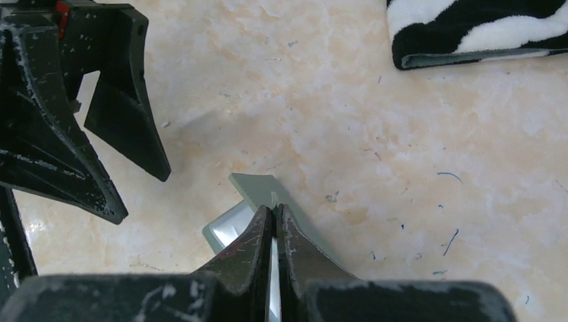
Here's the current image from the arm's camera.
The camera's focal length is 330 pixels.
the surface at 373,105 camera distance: 30 cm.
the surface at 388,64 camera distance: 31 cm.
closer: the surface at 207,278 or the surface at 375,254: The surface at 207,278.
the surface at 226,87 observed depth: 32 cm.
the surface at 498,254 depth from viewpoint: 26 cm.
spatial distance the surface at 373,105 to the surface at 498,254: 16 cm.
